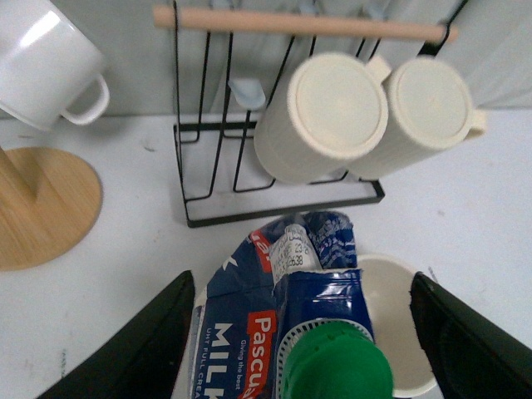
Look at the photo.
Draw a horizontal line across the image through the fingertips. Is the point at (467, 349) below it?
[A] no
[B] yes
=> [B] yes
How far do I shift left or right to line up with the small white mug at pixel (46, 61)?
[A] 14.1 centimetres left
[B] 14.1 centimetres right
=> [A] 14.1 centimetres left
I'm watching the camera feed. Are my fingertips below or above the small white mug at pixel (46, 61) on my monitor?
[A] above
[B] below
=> [B] below
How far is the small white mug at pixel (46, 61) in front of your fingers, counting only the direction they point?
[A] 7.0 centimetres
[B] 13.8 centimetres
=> [B] 13.8 centimetres
